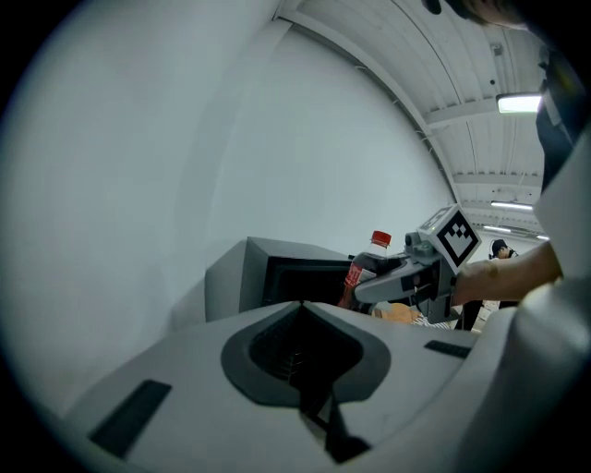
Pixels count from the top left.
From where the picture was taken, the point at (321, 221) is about 80.1 cm away.
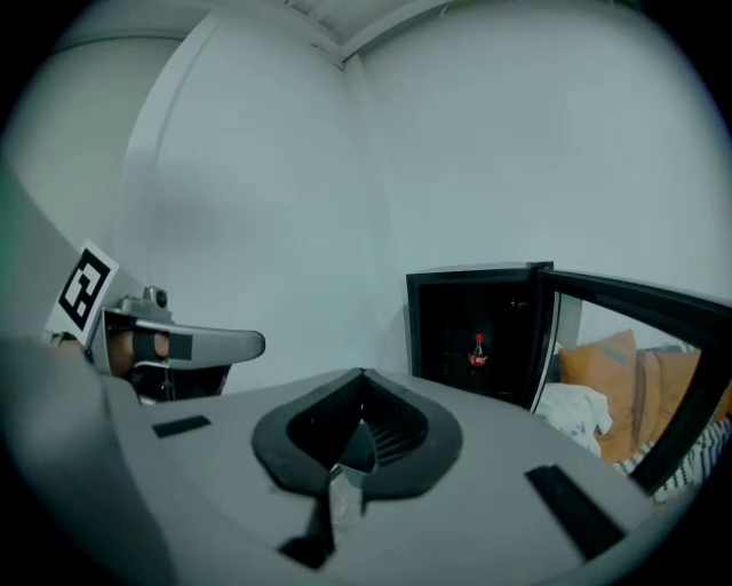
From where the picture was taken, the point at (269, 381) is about 49.1 cm away.
